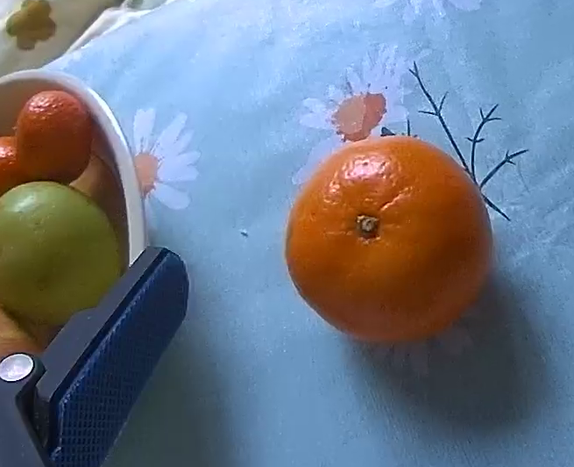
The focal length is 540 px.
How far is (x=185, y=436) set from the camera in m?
0.183

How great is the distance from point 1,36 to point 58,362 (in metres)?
0.629

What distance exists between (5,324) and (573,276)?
18.6 centimetres

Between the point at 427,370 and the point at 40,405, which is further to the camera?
the point at 427,370

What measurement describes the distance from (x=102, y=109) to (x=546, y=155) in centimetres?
16.3

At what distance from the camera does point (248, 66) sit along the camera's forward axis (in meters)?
0.226

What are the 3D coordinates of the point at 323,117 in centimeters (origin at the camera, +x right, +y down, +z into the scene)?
(1.4, -4.4, 20.4)

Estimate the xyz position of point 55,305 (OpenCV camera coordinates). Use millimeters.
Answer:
(-80, 28, 173)

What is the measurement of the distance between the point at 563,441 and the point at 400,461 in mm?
49

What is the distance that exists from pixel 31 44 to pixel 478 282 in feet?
2.019

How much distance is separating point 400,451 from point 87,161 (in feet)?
0.493

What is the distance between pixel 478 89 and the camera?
183 millimetres

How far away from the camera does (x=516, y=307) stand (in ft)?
0.512

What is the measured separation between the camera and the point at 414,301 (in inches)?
5.24

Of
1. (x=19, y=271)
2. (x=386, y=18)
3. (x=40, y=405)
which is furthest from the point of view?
(x=386, y=18)

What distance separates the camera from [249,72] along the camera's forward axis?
8.86 inches

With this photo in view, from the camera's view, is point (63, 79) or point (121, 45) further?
point (121, 45)

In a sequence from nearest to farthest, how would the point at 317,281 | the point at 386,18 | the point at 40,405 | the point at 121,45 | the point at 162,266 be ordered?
1. the point at 40,405
2. the point at 162,266
3. the point at 317,281
4. the point at 386,18
5. the point at 121,45

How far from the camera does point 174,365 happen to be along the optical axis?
0.193 m

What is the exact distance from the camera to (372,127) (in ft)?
0.638

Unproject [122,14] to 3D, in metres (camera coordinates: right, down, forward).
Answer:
(-0.194, -0.229, 0.551)

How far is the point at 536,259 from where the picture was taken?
0.519ft

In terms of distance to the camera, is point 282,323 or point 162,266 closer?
point 162,266
